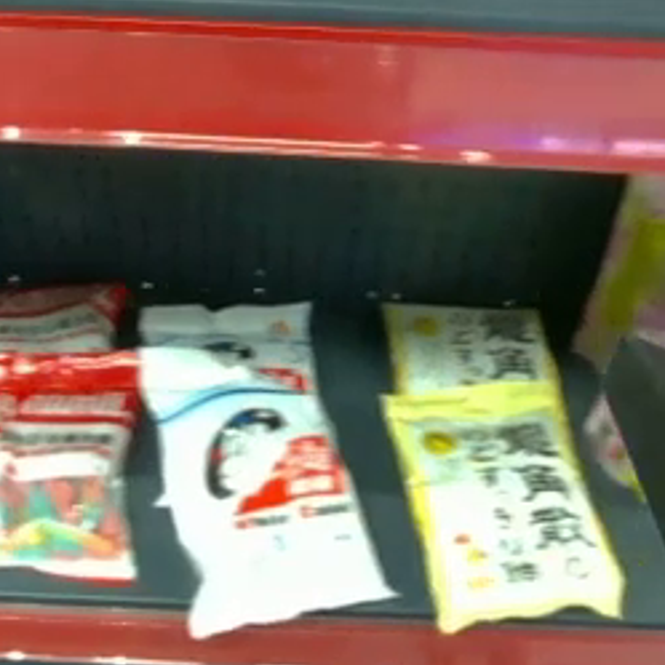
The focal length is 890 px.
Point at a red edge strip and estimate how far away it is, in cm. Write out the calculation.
Position in the image: (337, 92)
Opposite edges: (208, 147), (213, 22)
Size in the image = √((213 - 208)² + (147 - 22)²) = 125 px
Real size ≈ 3.7 cm
Depth = focal length · real size / size in the image = 890 · 3.7 / 125 = 26.3 cm
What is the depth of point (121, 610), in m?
0.562
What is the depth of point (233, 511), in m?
0.573
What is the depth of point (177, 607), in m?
0.565
